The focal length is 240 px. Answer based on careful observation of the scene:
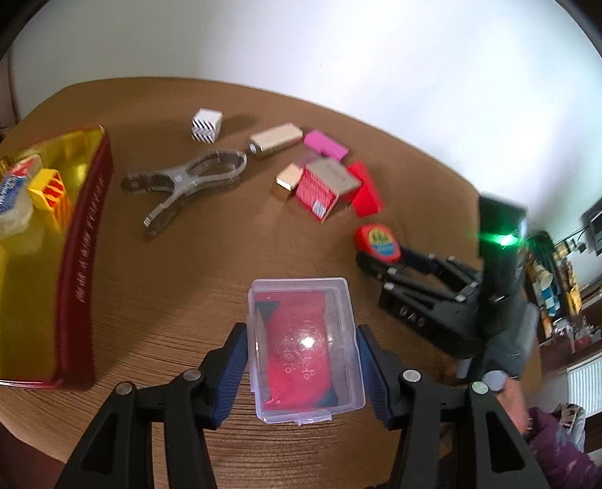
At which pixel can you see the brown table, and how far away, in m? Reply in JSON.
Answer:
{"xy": [168, 275], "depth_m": 0.160}

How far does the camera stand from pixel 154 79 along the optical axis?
1.073 feet

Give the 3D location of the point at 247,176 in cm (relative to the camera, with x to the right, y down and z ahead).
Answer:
(-5.6, -7.2, 24.3)

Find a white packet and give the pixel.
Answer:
(10,195)

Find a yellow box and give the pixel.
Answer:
[49,192]

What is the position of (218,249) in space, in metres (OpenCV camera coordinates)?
(-0.066, 0.003, 0.186)

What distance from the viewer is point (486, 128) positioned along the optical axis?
0.444m

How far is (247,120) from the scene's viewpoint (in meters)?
0.313

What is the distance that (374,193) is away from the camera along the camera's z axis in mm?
255

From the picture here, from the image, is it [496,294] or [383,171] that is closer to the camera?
[496,294]

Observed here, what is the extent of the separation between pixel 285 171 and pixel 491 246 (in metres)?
0.201

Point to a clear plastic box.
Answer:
(303, 346)

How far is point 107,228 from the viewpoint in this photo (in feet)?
0.520

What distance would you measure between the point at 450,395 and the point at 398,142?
0.509 meters

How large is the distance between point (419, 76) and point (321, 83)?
21.4cm

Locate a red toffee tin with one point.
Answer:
(75, 251)

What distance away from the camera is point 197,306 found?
0.513 ft

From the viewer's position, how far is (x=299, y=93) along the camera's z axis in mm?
443

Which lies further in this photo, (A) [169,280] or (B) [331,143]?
(B) [331,143]

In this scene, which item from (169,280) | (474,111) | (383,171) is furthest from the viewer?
(474,111)

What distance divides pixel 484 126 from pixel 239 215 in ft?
2.128

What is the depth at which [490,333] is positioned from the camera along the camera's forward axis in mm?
104
